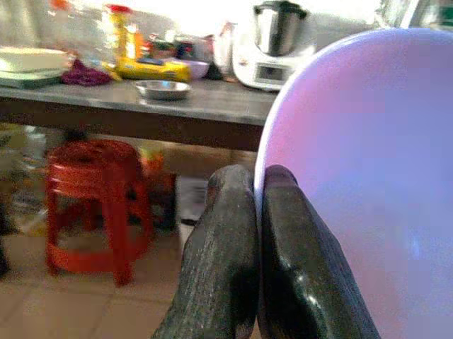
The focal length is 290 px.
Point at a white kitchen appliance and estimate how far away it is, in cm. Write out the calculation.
Location: (274, 44)
Edges: (233, 45), (315, 45)
Size in the image = 315 - 233 = 82 px
Physical size ≈ 29.9 cm
Depth = focal length · physical size / size in the image = 290 · 29.9 / 82 = 105.7 cm
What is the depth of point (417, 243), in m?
0.133
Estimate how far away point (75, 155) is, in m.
0.949
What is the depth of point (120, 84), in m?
0.905
